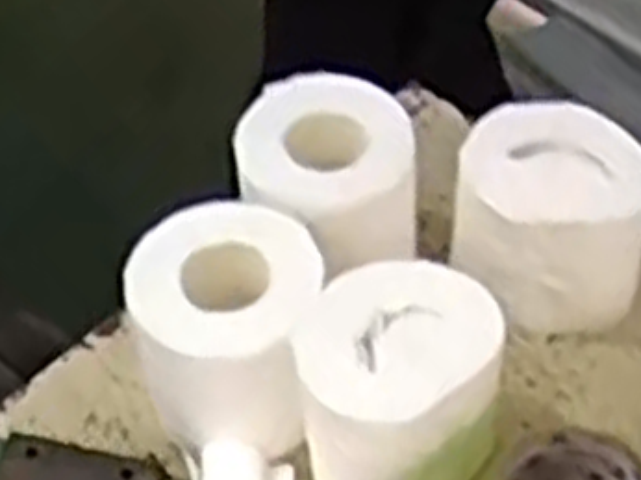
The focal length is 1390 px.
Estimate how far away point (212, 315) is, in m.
0.673
